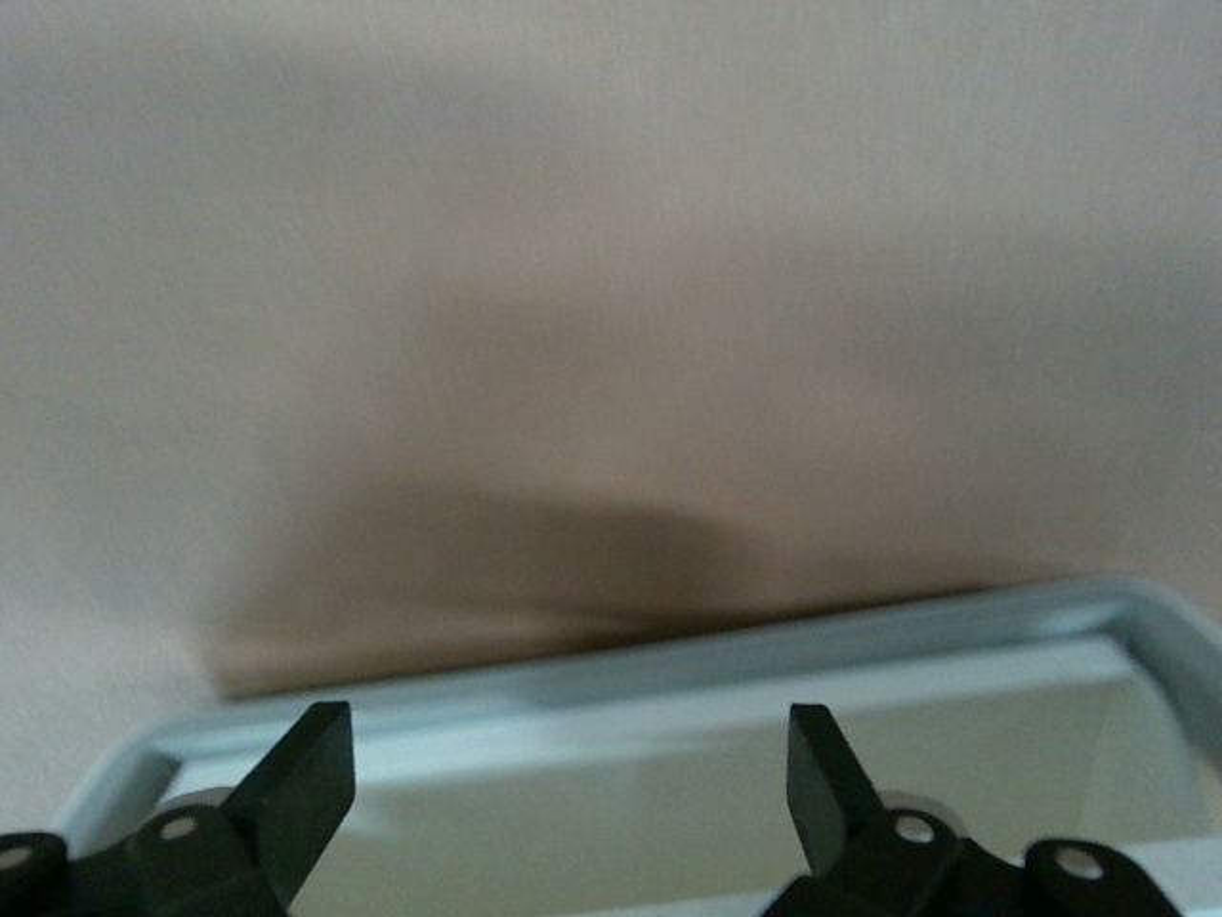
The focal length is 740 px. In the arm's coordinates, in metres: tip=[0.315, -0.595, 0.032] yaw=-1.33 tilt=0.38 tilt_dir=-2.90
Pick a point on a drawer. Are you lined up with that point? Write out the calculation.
Drawer: at (671, 660)
Spot straight below the gripper: (578, 624)
Offset right in the image: about 0.025 m
Offset up in the image: about -0.004 m
Image right, in the arm's axes = (cos(yaw), sin(yaw)) = (cos(-1.33), sin(-1.33)) = (0.238, -0.971)
Image up, in the arm's axes = (-sin(yaw), cos(yaw)) = (0.971, 0.238)
Move = offset right * image right + offset up * image up = 0.025 * (0.238, -0.971) + (-0.004) * (0.971, 0.238) = (0.002, -0.025) m
Goal = tip + move = (0.315, -0.595) + (0.002, -0.025) = (0.317, -0.620) m
Length of the move = sqrt(0.002^2 + (-0.025)^2) = 0.025 m
Lined up (within 0.02 m)? 0.025 >= 0.02, so no
